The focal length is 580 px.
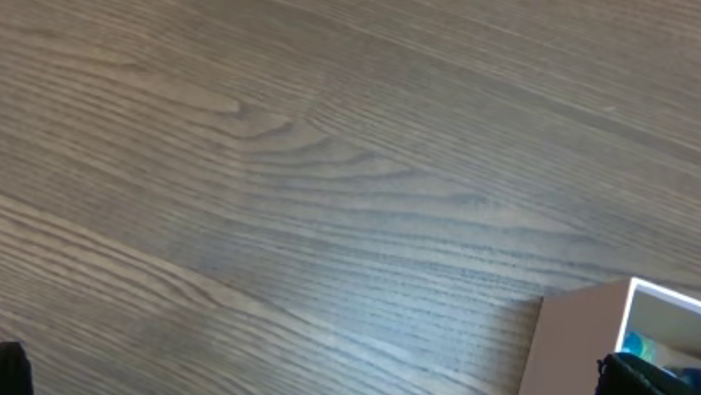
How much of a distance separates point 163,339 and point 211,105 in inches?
6.39

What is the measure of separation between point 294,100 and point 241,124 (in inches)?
1.68

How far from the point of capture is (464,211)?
15.98 inches

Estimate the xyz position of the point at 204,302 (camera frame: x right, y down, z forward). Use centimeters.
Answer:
(-9.5, 6.7, 36.9)

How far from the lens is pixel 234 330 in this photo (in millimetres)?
367

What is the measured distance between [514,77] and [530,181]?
0.083m

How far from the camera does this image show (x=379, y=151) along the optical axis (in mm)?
410

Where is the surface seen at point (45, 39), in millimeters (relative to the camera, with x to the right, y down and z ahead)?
(-224, -115, 403)

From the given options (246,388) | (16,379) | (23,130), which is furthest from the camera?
(23,130)

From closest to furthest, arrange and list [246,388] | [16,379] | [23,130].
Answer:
1. [16,379]
2. [246,388]
3. [23,130]

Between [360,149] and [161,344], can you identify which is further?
[360,149]

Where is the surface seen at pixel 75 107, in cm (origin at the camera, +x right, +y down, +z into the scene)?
(-19.5, -6.4, 39.2)

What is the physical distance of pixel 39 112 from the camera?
15.30 inches

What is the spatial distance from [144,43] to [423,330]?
28.4 centimetres

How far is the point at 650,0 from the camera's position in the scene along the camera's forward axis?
0.470 metres

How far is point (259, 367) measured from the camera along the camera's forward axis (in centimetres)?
36.3

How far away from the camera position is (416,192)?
0.406 meters

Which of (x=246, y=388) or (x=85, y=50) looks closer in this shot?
(x=246, y=388)

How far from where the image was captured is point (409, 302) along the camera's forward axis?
38.5cm

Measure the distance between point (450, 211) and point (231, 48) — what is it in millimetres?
198

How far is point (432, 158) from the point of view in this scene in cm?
41.4

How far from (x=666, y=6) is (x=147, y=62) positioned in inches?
16.26
